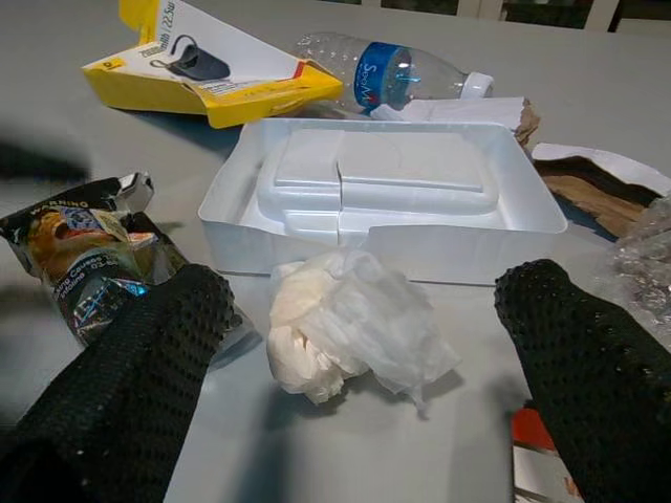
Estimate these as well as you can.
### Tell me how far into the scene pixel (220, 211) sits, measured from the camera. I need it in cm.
19.3

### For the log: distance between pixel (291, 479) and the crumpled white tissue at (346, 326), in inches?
1.9

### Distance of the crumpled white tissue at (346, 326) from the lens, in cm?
13.3

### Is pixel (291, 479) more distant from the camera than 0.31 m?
No.

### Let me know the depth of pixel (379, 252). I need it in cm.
17.7

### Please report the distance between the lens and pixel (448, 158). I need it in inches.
8.3

